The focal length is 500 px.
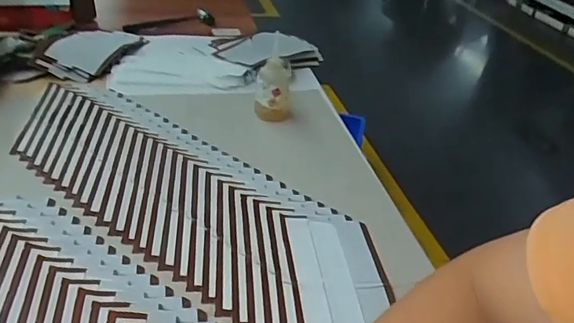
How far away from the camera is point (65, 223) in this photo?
666 millimetres

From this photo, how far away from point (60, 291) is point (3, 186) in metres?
0.24

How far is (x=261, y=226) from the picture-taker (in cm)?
70.3

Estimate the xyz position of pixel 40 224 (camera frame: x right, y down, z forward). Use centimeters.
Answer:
(-32.5, 8.3, 65.4)

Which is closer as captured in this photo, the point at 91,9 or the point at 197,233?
the point at 197,233

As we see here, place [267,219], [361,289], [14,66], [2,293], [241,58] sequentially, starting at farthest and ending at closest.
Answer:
[241,58]
[14,66]
[267,219]
[361,289]
[2,293]

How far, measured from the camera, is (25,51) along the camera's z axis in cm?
100.3

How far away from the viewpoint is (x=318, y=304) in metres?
0.60

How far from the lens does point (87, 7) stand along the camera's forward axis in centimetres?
123.2

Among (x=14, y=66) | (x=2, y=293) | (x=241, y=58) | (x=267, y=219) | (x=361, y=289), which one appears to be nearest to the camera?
(x=2, y=293)

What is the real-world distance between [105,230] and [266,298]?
24.1cm

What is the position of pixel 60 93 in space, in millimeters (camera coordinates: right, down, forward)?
(-434, -129, 946)

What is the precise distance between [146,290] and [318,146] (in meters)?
0.70

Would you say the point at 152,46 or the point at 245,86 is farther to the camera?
the point at 152,46

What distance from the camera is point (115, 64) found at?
1066mm

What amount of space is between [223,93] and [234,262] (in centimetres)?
48.4

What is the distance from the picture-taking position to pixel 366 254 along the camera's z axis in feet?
2.19

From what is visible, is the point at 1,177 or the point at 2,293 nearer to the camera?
the point at 2,293

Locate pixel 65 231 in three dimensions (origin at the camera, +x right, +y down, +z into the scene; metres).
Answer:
(-0.292, 0.092, 0.652)

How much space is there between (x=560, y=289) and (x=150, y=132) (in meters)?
0.72

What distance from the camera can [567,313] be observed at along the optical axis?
25.9 cm

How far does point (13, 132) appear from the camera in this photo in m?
0.83

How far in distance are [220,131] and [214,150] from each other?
27.3cm
